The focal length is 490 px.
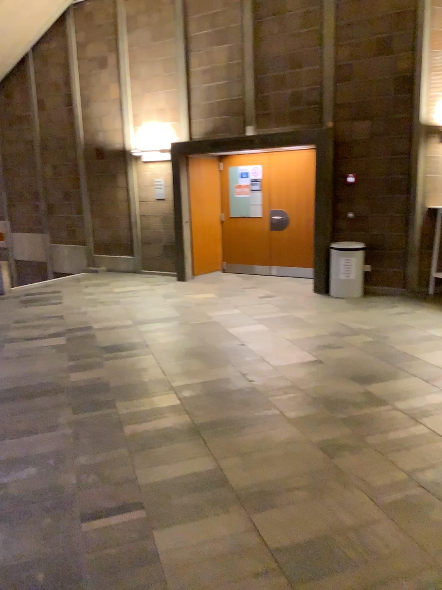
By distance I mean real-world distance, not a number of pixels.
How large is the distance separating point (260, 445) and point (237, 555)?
0.90 m

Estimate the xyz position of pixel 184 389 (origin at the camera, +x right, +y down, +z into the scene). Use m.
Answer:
(-0.27, 0.77, 3.74)

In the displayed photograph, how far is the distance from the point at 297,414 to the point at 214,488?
97 centimetres

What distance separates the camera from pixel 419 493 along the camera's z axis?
7.97 ft

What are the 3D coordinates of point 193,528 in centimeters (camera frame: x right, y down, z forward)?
(-12, 108, 222)

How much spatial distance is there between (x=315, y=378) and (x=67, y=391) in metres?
1.94

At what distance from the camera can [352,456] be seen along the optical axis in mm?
2758

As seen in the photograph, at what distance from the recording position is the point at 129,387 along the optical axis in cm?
381

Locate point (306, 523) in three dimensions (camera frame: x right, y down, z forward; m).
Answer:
(0.39, 1.07, 2.23)

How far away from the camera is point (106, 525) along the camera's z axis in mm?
2252

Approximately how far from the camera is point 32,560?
2062mm

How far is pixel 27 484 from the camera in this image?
8.52 feet

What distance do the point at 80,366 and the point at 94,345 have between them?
55cm

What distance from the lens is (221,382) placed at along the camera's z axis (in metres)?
3.86

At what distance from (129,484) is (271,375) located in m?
1.70

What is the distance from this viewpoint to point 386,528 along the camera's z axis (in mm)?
2184

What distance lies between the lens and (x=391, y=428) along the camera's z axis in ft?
10.0
